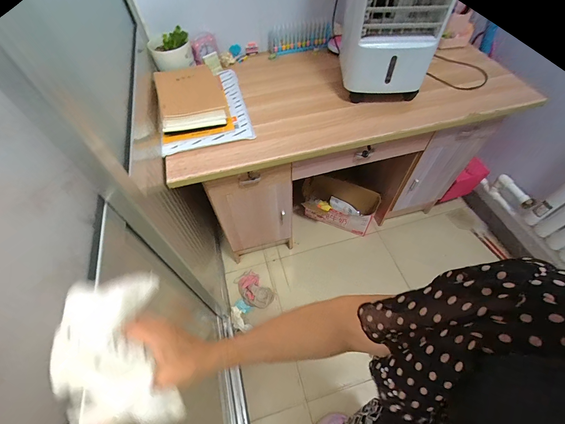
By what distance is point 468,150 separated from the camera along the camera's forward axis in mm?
1086

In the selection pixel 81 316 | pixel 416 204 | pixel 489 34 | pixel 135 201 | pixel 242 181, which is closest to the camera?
pixel 81 316

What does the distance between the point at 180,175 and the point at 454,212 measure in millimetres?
1429

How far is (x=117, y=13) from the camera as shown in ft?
2.544

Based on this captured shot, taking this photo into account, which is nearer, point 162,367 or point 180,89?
point 162,367

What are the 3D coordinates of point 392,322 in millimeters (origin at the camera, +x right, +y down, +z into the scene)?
(93, 94, 226)

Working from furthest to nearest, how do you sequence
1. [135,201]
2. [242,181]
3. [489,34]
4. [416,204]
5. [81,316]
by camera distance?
[416,204] → [489,34] → [242,181] → [135,201] → [81,316]

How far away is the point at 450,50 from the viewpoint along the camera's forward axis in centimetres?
107.5

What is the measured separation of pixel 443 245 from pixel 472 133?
599 mm

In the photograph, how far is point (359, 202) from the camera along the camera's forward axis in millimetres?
1458

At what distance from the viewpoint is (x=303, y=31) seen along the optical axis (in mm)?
1070

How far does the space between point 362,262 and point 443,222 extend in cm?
49.4

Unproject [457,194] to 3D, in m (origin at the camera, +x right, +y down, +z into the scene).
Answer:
(0.920, -0.090, 1.406)

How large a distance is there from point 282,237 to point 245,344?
0.866 meters

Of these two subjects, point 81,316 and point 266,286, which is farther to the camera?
point 266,286

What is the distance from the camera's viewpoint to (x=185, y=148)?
2.536ft

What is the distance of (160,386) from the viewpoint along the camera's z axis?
0.315m

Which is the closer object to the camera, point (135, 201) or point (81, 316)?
point (81, 316)

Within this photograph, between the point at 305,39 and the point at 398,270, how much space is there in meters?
1.158

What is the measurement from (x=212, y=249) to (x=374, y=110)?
90.8cm

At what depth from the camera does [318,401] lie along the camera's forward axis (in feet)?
3.373

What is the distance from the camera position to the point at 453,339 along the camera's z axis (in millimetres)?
185

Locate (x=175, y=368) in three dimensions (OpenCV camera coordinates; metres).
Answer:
(-0.131, 0.192, 0.327)
